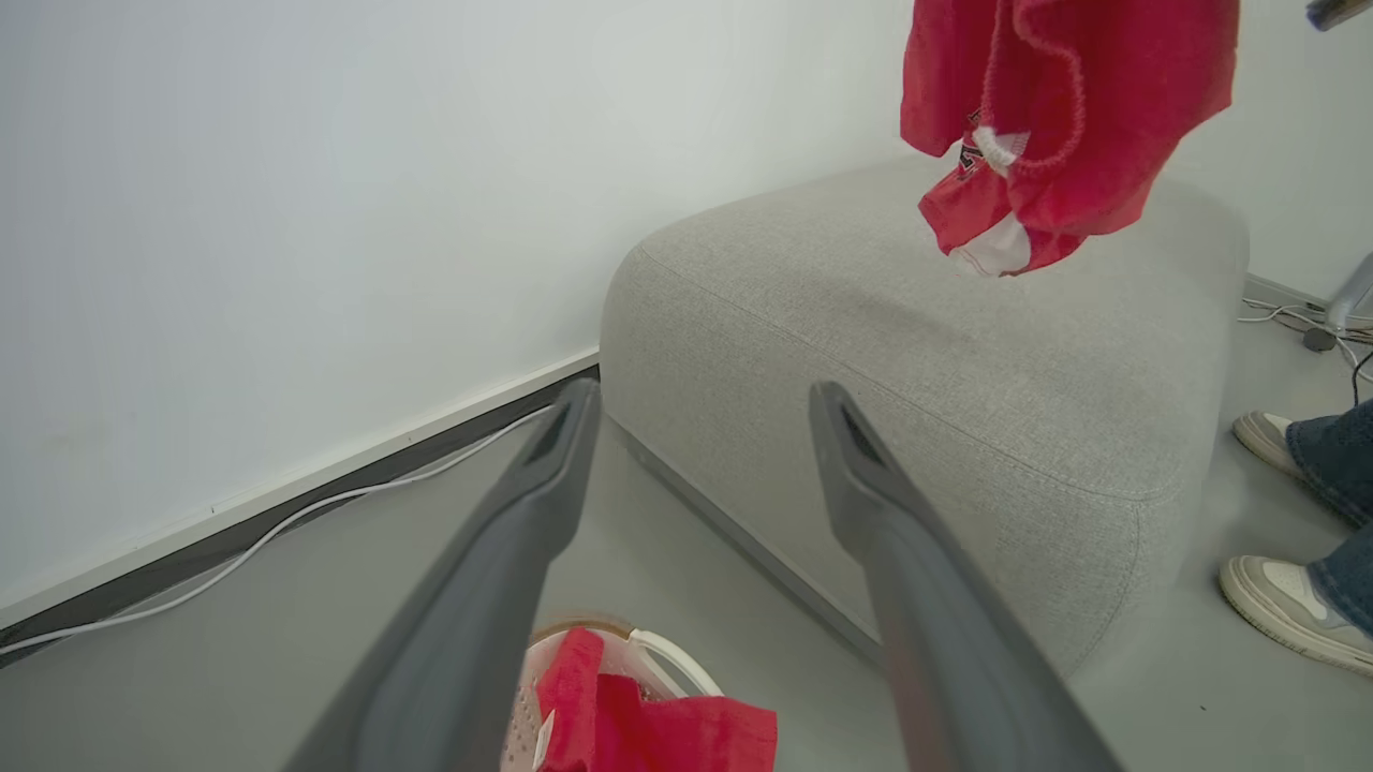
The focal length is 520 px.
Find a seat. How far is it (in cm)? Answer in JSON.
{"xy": [858, 322], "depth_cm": 41.4}
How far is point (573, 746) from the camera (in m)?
0.338
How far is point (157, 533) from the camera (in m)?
0.466
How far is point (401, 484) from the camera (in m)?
0.613
